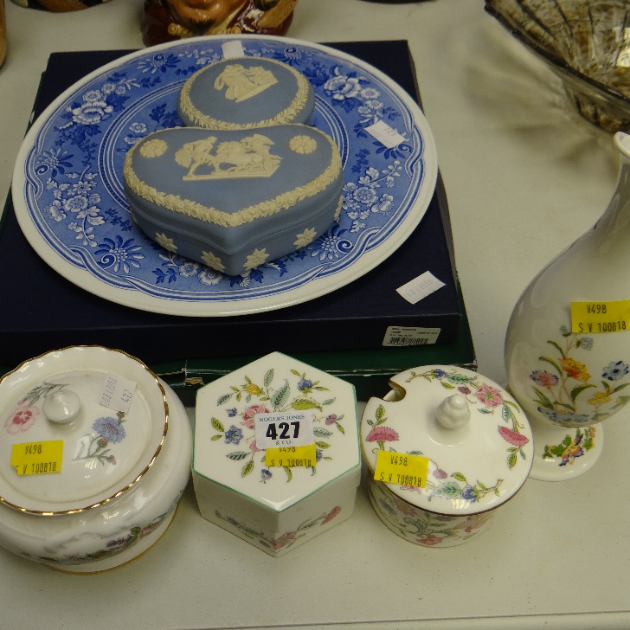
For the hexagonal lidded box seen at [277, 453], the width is 83 mm.
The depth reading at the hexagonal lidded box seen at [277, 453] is 534 mm.
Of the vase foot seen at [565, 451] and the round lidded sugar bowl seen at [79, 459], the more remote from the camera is the vase foot.
